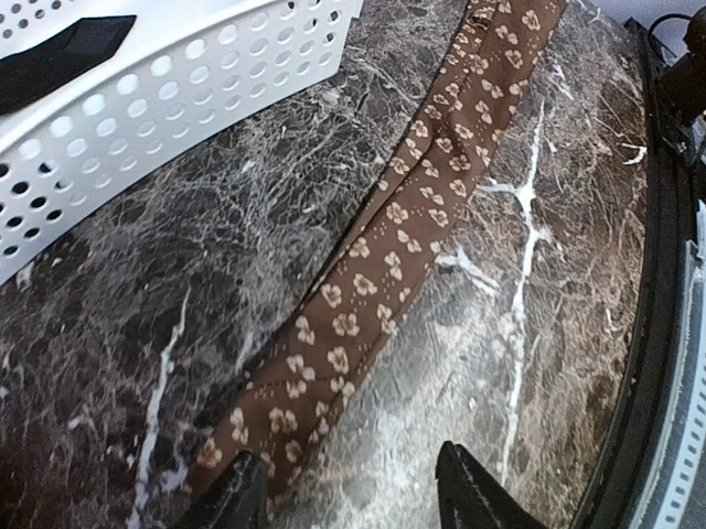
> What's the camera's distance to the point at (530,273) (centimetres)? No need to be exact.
19 cm.
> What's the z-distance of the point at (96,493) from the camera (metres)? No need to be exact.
0.13 m.
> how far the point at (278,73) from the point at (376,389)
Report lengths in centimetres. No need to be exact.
16 cm.
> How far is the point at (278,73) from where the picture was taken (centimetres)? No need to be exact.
17 cm.
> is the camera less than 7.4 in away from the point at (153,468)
Yes.
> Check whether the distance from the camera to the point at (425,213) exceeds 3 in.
Yes.
